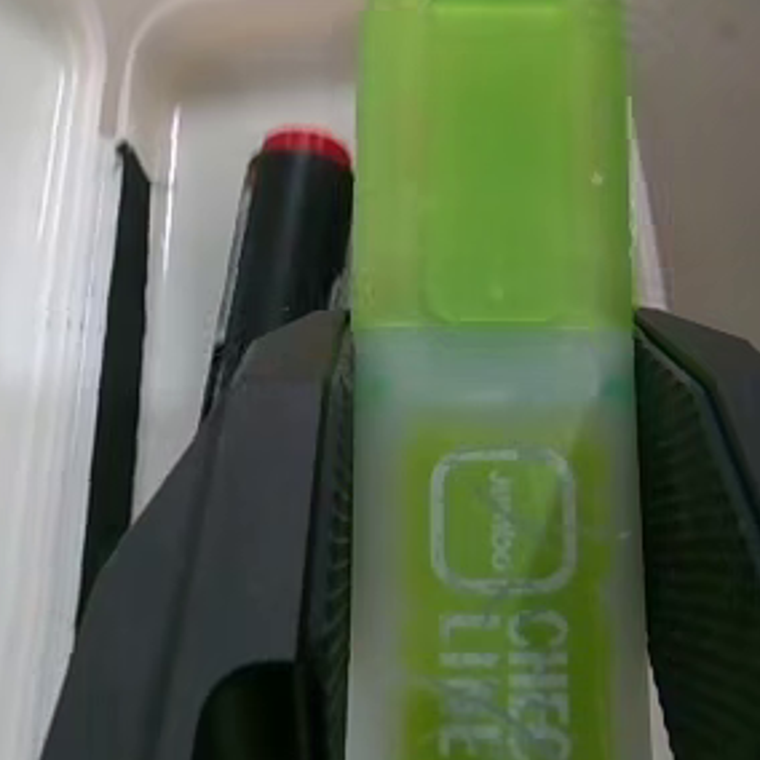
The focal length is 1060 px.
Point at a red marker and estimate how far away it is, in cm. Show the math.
Pixel: (263, 244)
Endpoints: (227, 265), (333, 284)
Size in pixels = √((333 − 227)² + (284 − 265)²) = 108 px
Real size ≈ 1.7 cm
Depth = focal length × real size / size in pixels = 1060 × 1.7 / 108 = 16.7 cm
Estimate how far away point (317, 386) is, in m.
0.080
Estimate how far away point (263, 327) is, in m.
0.159
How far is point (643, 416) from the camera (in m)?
0.088
